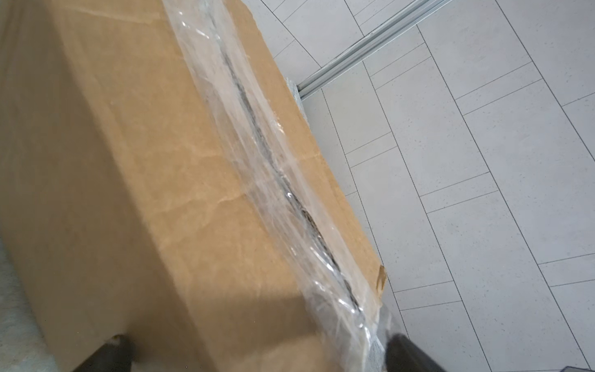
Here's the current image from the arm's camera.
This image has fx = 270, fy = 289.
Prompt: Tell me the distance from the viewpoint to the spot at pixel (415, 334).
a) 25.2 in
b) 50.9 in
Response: a

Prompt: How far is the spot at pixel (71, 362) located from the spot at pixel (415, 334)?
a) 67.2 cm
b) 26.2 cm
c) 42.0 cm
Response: a

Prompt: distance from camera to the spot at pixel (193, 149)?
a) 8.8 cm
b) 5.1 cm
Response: a

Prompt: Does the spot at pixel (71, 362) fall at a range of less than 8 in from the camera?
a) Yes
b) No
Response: a

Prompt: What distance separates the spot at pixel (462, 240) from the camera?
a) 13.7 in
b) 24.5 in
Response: b

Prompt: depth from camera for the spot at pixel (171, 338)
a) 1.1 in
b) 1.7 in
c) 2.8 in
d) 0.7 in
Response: c

